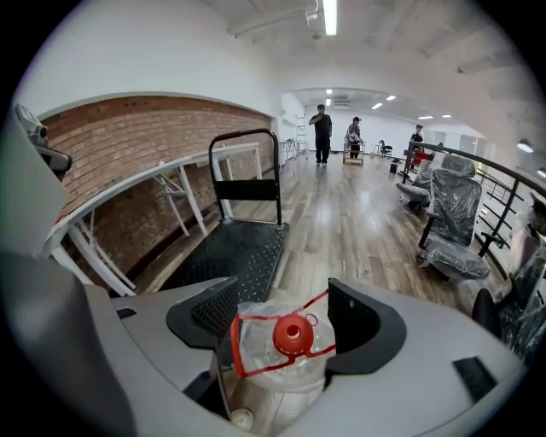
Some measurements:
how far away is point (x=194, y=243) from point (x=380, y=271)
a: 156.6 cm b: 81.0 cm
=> a: 156.6 cm
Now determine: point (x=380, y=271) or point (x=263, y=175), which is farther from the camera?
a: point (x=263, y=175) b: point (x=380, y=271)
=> a: point (x=263, y=175)
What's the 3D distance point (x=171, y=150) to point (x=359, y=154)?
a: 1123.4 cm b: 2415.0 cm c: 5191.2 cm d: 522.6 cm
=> d: 522.6 cm
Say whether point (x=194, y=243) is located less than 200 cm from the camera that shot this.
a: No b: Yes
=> b: Yes
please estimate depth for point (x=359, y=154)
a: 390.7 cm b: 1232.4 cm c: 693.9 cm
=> a: 390.7 cm
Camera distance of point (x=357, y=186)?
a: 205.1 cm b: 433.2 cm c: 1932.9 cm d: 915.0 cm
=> a: 205.1 cm
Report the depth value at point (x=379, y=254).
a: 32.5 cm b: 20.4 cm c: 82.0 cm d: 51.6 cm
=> c: 82.0 cm
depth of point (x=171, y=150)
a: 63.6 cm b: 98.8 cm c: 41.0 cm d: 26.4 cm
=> b: 98.8 cm
